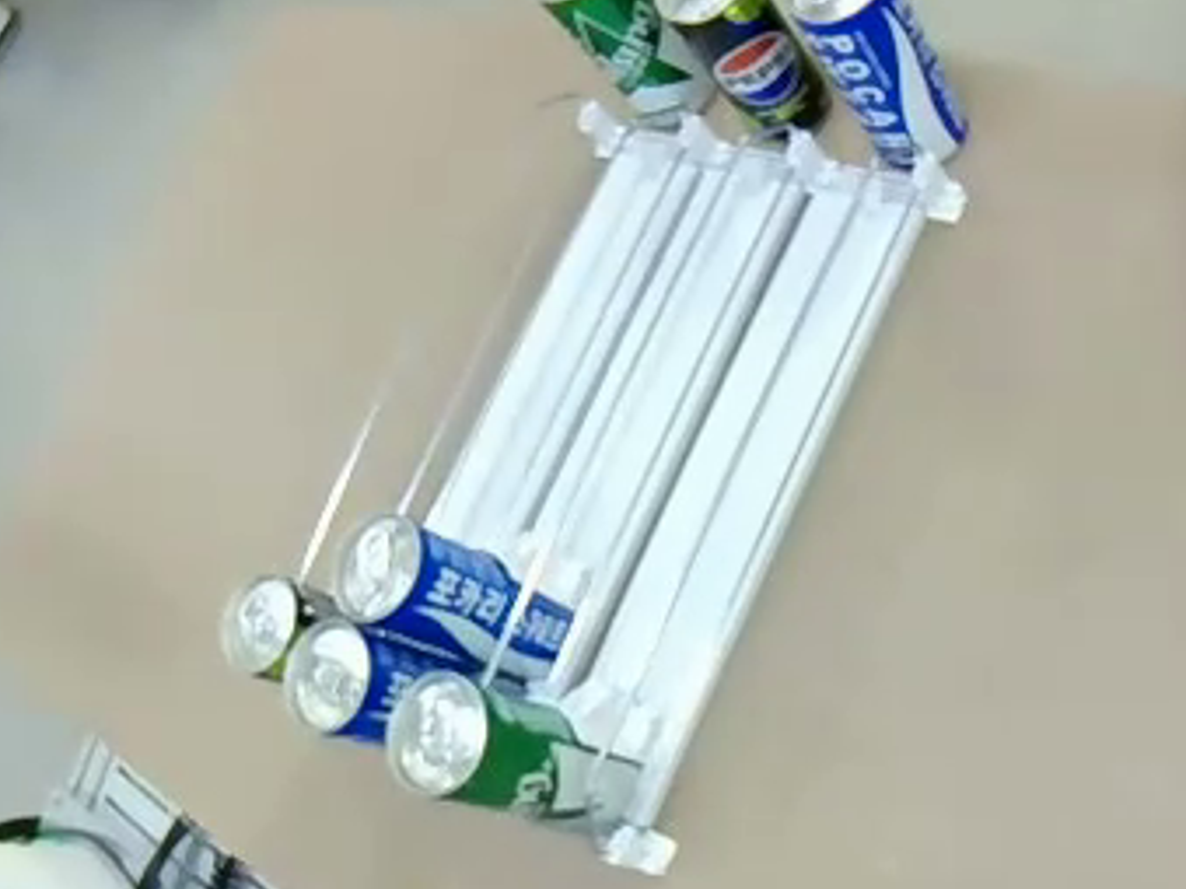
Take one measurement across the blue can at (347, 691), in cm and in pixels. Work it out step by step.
Physical size ~ 4.5 cm
Edge pixels: (329, 733), (369, 640)
Apparent size = sqrt((369 - 329)**2 + (733 - 640)**2) = 101 px
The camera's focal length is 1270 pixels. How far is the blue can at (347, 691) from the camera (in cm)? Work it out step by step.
Distance = focal length * physical size / apparent size = 1270 * 4.5 / 101 = 56.6 cm
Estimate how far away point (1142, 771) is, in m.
0.521
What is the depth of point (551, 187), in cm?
75.4
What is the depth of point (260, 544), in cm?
79.3
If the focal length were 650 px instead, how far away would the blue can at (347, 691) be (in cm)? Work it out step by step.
Distance = focal length * physical size / apparent size = 650 * 4.5 / 101 = 29.0 cm
